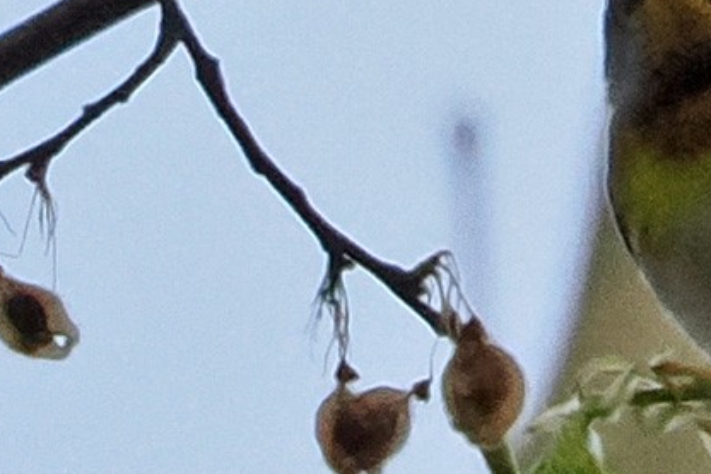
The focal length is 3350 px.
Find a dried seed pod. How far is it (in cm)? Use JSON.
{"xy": [482, 387], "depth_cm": 31.8}
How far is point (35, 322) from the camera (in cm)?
32.3
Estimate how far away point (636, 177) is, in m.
0.421
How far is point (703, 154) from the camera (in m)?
0.410
